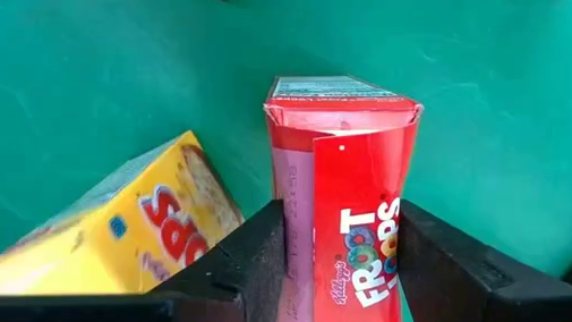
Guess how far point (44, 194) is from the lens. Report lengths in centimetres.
23.8 cm
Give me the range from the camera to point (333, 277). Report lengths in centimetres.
9.4 cm
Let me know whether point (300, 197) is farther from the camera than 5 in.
no
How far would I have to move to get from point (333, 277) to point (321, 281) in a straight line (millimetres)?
3 mm
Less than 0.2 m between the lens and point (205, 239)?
yes
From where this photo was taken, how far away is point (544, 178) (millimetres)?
229 mm
